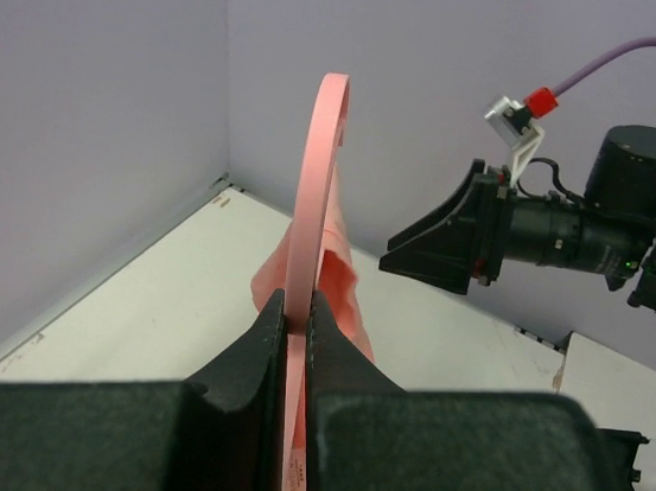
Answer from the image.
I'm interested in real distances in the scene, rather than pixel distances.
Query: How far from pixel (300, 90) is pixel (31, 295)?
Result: Estimated: 21.1 inches.
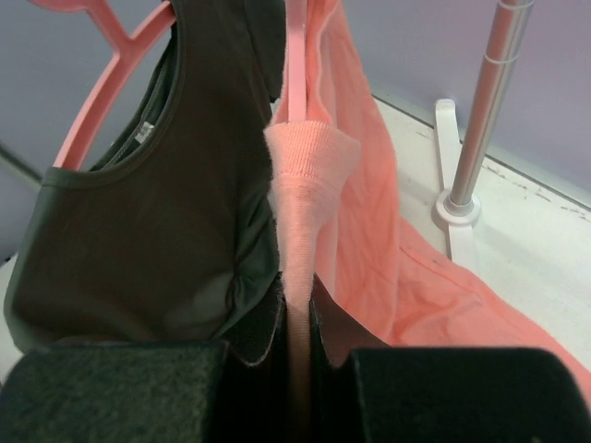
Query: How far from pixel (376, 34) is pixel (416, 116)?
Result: Estimated: 5.5 inches.
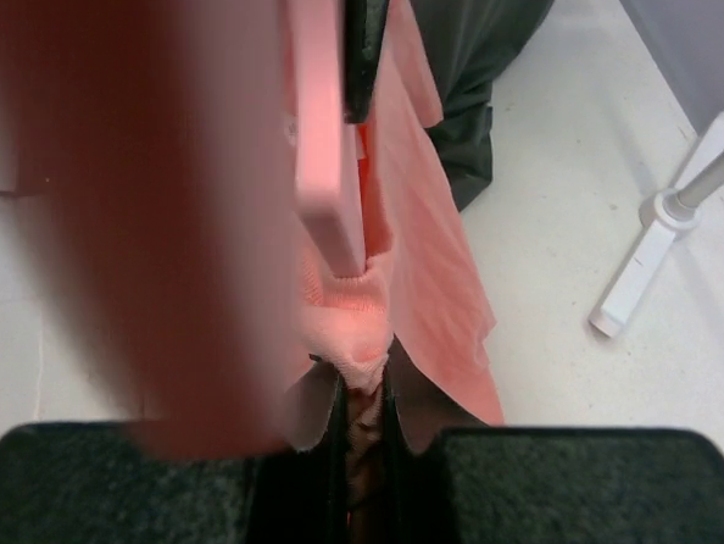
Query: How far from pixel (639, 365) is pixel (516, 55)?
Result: Estimated: 16.0 inches.
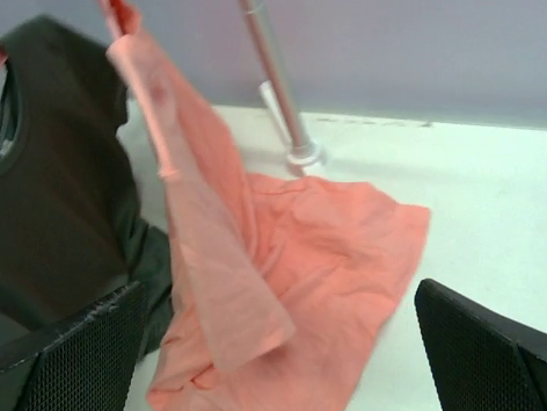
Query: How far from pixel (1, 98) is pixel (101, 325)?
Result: Estimated: 18.7 inches.
